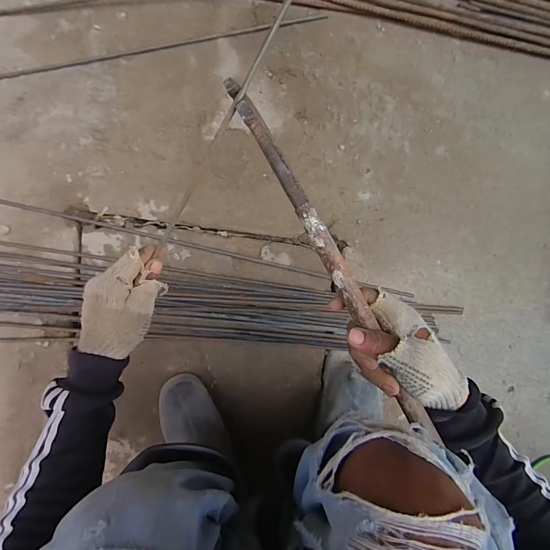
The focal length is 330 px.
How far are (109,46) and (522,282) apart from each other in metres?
0.900

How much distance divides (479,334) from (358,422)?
19.33 inches

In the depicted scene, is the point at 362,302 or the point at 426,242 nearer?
the point at 362,302

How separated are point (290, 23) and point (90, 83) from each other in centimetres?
39.2

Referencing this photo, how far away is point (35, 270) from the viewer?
60.9cm

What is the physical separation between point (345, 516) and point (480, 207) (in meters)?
0.624

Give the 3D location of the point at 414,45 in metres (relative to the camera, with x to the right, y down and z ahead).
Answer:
(0.265, -0.437, 0.631)

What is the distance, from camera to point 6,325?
2.006ft

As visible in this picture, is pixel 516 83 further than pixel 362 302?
Yes

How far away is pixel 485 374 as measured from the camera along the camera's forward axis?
638 millimetres

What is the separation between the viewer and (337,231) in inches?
25.03

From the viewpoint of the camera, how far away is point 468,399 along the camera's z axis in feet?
1.059

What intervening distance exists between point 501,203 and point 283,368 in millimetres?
529

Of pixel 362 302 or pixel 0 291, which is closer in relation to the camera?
pixel 362 302

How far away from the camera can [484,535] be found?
19.6 centimetres

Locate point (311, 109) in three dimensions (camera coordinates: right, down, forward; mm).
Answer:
(69, -313, 626)

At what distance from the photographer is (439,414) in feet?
1.100

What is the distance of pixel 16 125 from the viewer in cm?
61.1

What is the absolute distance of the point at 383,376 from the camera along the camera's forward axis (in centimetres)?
32.9

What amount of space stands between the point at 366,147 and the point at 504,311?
1.352 feet

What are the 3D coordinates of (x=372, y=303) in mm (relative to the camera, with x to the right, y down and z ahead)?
(100, 29, 341)
